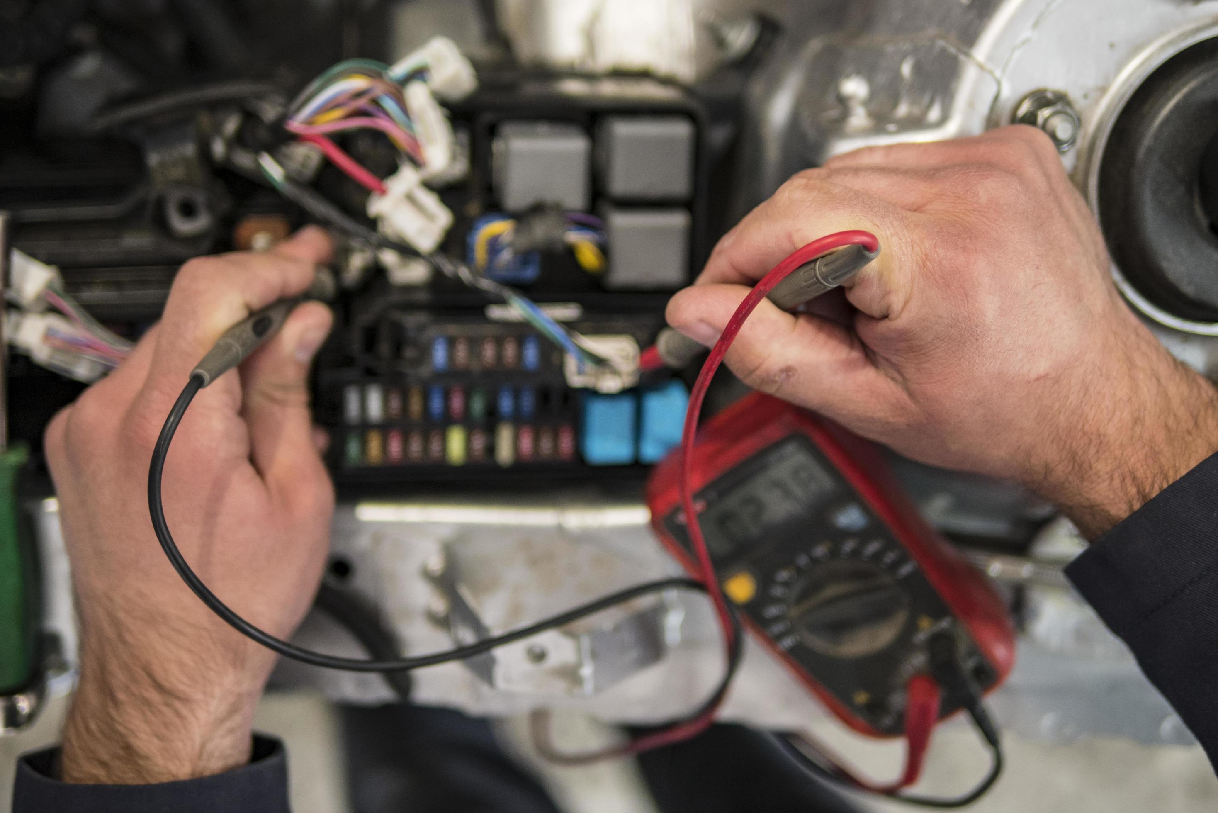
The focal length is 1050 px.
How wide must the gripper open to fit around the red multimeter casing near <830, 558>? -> 7.1 centimetres
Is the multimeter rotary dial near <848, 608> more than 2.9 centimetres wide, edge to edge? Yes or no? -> Yes
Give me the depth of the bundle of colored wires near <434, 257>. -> 35.6 centimetres
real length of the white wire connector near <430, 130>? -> 3.2 centimetres
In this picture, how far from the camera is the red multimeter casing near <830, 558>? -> 36.6 centimetres
